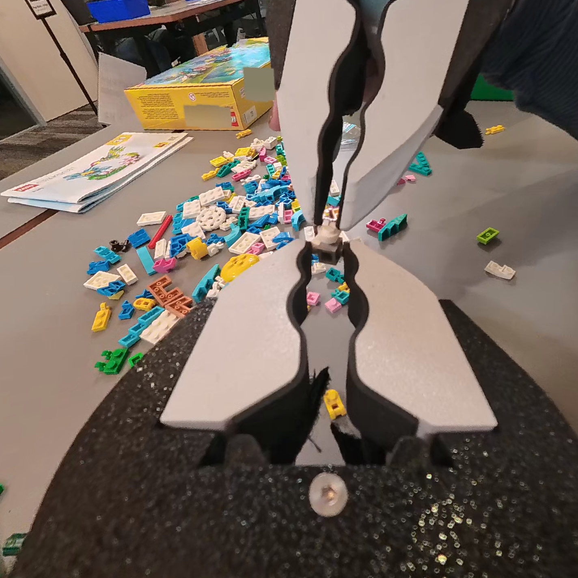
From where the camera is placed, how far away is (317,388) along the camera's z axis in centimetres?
18.0

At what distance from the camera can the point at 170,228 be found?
12.68 inches

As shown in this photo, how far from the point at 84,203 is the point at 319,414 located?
13.73 inches

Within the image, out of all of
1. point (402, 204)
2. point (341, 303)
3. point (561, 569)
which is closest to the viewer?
point (561, 569)

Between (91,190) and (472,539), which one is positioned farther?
(91,190)

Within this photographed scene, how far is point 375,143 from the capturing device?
0.113m

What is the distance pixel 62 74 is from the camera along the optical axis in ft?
11.525

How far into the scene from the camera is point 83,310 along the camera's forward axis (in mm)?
264

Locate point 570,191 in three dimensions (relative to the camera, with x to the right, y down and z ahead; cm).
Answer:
(23.8, -8.2, 24.5)

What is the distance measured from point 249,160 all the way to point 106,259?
0.625 ft

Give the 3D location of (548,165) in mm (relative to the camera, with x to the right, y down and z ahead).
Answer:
(246, -117, 275)

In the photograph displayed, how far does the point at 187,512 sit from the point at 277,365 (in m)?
0.032

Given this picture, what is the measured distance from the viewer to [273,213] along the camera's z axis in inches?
11.78

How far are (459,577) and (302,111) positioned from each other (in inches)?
5.35

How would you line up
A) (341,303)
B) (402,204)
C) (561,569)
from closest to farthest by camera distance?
(561,569)
(341,303)
(402,204)

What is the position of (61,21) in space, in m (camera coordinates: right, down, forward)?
(-2.252, -2.700, 3.397)

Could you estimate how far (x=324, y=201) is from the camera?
0.133 m

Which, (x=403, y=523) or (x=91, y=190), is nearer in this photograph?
(x=403, y=523)

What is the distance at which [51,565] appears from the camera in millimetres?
52

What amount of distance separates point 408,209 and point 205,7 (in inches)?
95.85

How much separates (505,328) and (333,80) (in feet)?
0.528

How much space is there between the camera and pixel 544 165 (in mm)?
277

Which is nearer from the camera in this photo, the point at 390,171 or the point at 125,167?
the point at 390,171
